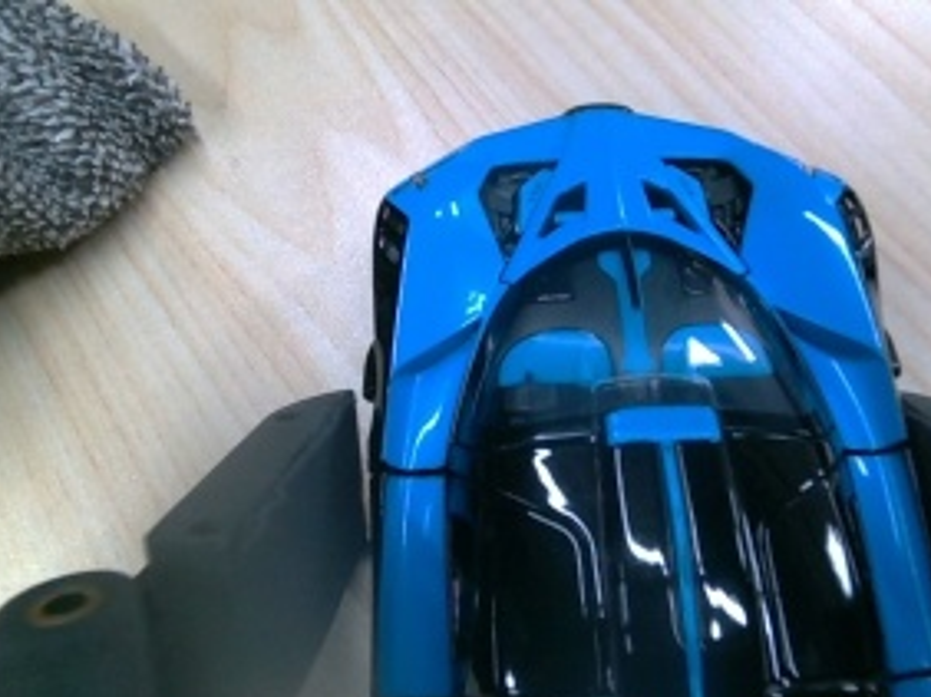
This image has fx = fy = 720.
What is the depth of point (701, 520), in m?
0.070
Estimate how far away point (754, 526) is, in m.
0.071
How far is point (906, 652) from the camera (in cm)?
6.9
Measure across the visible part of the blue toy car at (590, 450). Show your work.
Physical size ~ 5.7 cm
Opposite edges: (372, 454), (903, 445)
Size in pixels = sqrt((903 - 372)**2 + (454 - 445)**2) = 531 px
